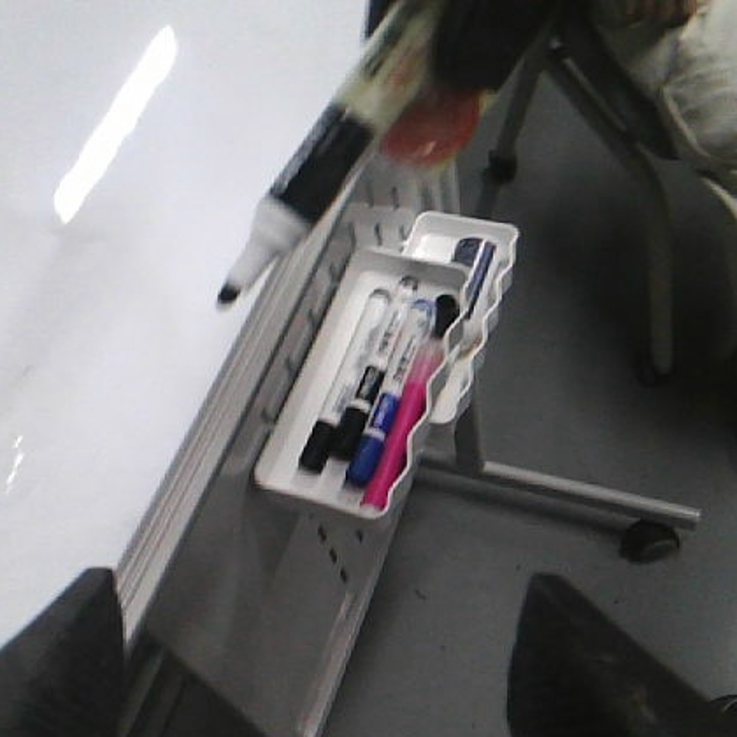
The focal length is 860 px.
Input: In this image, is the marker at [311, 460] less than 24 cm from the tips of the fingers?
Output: no
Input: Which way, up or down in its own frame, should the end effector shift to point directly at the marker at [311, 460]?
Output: down
